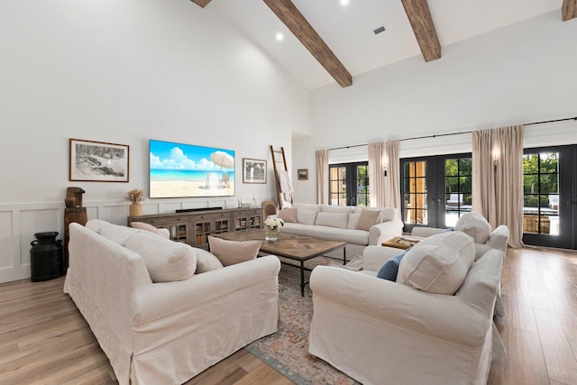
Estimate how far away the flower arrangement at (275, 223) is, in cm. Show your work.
Opposite edges: (264, 223), (284, 223)
Actual size ≈ 28.5 cm
Size in pixels = 284 − 264 = 20 px
Focal length ≈ 260 px
Depth = focal length × actual size / size in pixels = 260 × 28.5 / 20 = 370.5 cm
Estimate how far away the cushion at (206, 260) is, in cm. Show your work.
Opposite edges: (196, 266), (223, 266)
Actual size ≈ 19.5 cm
Size in pixels = 223 − 196 = 27 px
Depth = focal length × actual size / size in pixels = 260 × 19.5 / 27 = 187.8 cm
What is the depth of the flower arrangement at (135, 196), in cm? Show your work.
Opposite edges: (127, 195), (143, 195)
Actual size ≈ 26.1 cm
Size in pixels = 143 − 127 = 16 px
Depth = focal length × actual size / size in pixels = 260 × 26.1 / 16 = 424.1 cm
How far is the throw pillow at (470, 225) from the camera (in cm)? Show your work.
Opposite edges: (458, 219), (489, 237)
Actual size ≈ 32.8 cm
Size in pixels = √((489 − 458)² + (237 − 219)²) = 36 px
Depth = focal length × actual size / size in pixels = 260 × 32.8 / 36 = 236.9 cm
